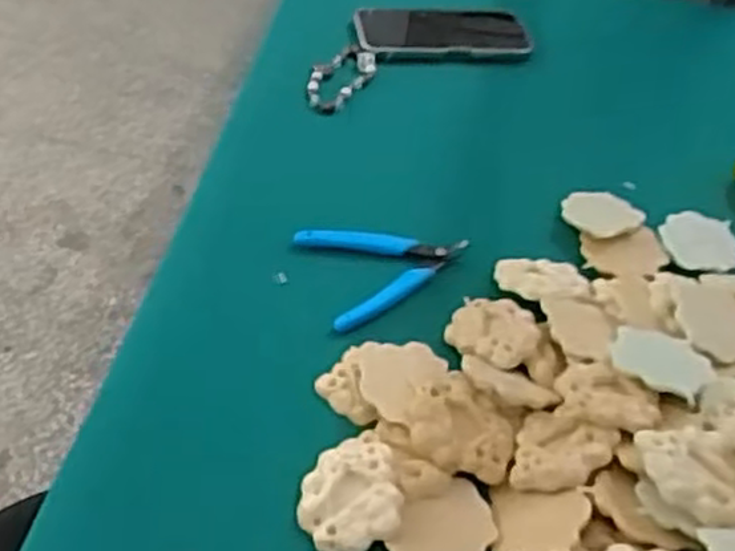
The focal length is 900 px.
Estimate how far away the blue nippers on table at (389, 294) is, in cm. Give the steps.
Endpoints: (291, 244), (467, 244)
True span ≈ 12.6 cm
Apparent span = 467 - 291 = 176 px
Distance = focal length * true span / apparent span = 900 * 12.6 / 176 = 64.4 cm
